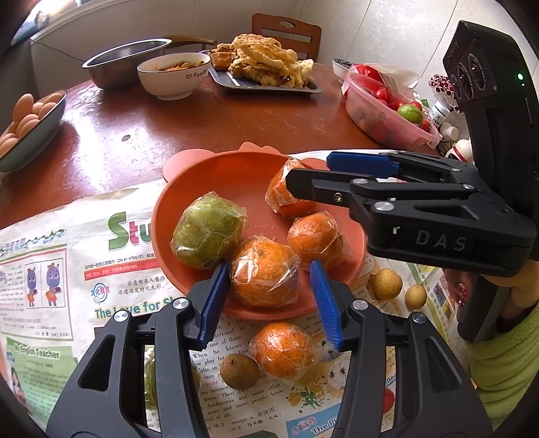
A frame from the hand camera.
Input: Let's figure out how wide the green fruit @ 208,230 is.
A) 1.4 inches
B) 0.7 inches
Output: A
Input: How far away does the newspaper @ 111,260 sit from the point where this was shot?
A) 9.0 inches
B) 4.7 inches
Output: B
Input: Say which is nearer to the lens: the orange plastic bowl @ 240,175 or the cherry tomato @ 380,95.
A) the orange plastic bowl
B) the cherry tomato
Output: A
